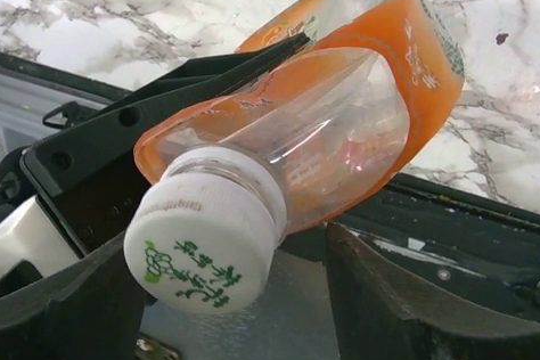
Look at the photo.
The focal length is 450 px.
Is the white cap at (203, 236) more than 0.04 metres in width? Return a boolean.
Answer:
False
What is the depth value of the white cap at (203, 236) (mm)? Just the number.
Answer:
83
